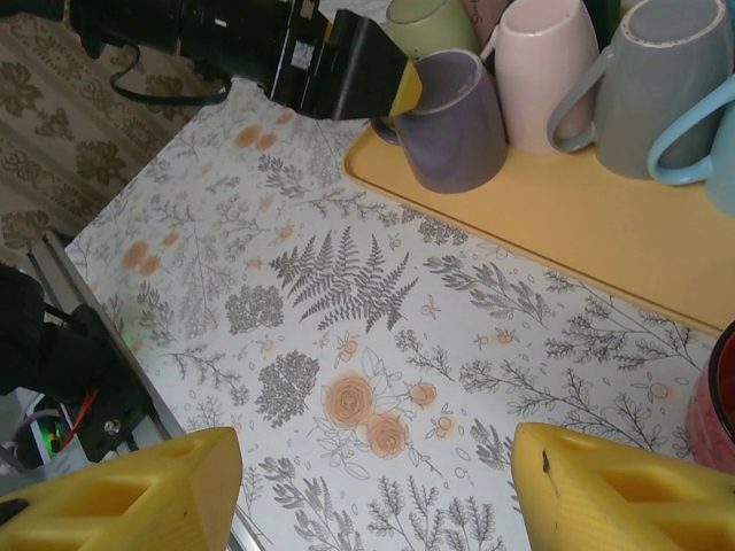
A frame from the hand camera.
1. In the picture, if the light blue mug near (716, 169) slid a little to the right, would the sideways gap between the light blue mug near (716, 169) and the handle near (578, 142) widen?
yes
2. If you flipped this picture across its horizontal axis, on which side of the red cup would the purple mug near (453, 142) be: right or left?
left
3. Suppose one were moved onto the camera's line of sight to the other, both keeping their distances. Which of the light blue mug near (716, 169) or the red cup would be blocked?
the light blue mug
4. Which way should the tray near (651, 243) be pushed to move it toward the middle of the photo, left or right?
left
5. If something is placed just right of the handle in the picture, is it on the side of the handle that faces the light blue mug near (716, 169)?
yes
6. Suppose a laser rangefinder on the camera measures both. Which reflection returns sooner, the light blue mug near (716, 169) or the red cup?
the red cup
